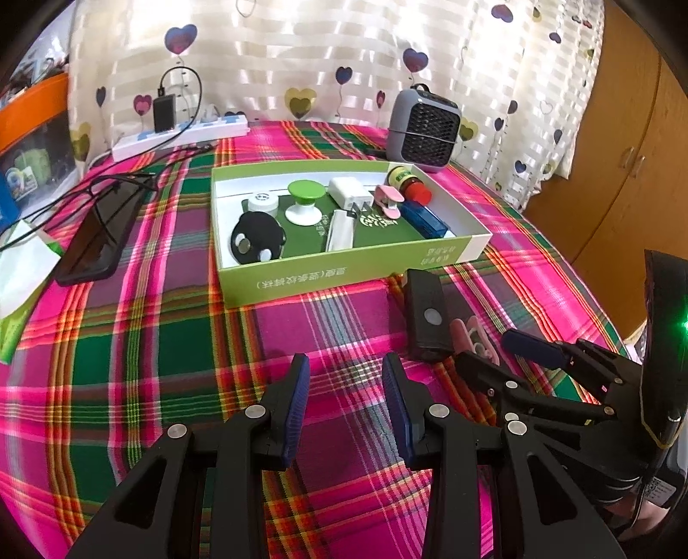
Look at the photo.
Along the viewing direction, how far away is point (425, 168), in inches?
15.0 in
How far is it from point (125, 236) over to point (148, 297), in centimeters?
8.6 cm
